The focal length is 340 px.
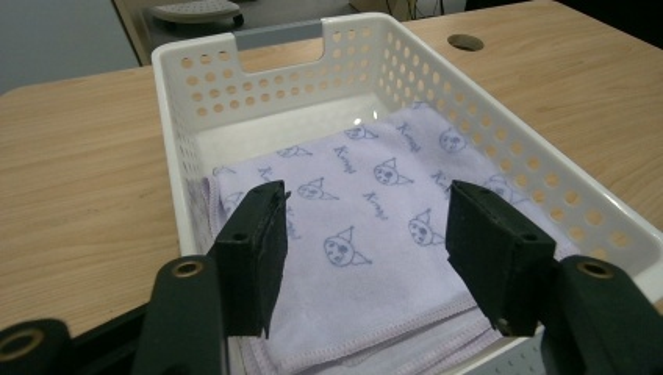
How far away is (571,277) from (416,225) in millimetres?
159

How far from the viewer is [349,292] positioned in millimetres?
187

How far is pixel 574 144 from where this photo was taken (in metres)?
0.33

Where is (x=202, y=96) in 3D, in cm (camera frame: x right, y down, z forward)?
(-11.1, -7.9, 29.4)

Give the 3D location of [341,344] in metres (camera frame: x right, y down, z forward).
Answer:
(0.006, 0.081, 0.172)

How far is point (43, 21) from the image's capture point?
1008mm

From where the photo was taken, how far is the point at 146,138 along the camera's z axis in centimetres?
31.3

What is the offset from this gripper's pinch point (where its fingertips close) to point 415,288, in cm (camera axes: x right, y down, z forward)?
(3.8, 5.1, 7.9)

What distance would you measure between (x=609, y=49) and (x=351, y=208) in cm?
48.3

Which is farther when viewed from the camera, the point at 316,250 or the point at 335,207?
the point at 335,207

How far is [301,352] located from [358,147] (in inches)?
6.14

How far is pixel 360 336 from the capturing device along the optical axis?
175 mm

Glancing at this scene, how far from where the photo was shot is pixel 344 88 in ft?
1.15

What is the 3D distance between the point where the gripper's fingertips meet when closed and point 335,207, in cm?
11.3

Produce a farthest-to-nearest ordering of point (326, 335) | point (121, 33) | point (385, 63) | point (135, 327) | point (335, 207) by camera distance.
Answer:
1. point (121, 33)
2. point (385, 63)
3. point (335, 207)
4. point (326, 335)
5. point (135, 327)

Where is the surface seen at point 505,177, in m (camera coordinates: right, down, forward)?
(0.120, -0.006, 0.230)

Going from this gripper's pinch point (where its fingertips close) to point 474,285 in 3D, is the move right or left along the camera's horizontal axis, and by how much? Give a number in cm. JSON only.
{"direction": "right", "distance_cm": 2.6}

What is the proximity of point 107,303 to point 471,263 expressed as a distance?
222 millimetres

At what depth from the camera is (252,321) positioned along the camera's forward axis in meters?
0.07

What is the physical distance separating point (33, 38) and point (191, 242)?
4.264ft

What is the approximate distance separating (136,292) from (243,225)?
0.18 metres

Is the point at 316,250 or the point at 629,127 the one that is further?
the point at 629,127

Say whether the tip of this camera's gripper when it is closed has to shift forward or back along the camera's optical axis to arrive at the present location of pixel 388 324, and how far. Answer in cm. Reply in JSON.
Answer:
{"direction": "forward", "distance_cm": 6.7}

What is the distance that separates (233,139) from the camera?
31.1cm

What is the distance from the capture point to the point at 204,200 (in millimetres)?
227

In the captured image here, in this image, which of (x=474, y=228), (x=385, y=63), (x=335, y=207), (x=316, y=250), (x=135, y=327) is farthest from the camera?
(x=385, y=63)

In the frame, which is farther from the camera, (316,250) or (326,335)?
(316,250)
